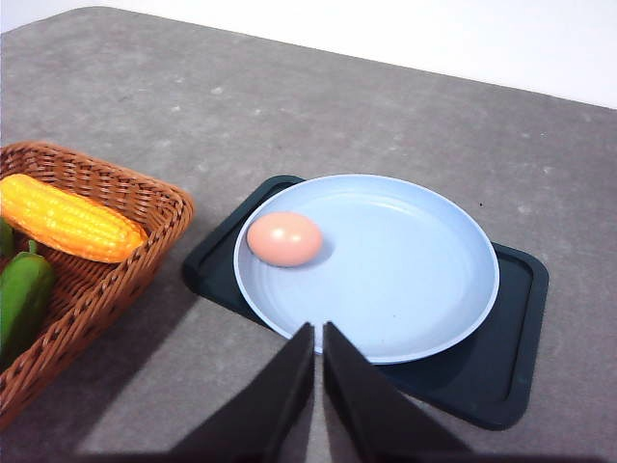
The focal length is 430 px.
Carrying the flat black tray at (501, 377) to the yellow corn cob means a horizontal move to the left in the frame.
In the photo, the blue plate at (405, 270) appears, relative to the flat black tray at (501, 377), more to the left.
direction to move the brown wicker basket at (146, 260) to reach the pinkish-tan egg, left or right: right
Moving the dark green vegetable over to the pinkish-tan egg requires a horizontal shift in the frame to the right.
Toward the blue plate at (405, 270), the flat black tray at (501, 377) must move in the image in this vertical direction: up.
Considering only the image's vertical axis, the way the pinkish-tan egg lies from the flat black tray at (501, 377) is up.
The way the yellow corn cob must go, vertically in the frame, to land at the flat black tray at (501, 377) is down.
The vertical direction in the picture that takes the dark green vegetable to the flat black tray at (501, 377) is down.
